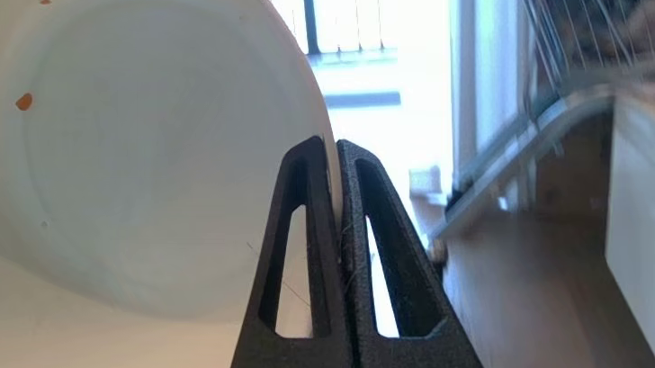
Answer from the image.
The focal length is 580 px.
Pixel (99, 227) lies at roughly 179 millimeters from the camera.
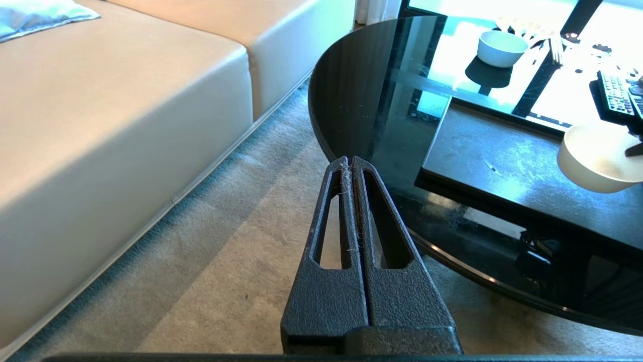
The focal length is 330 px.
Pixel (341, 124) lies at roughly 607 millimeters from the camera.
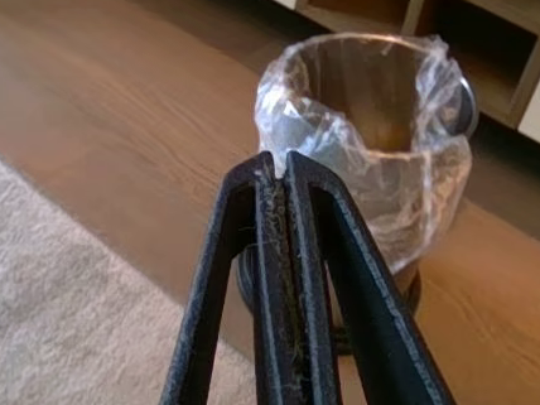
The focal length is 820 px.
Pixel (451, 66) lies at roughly 865 millimeters from the camera.
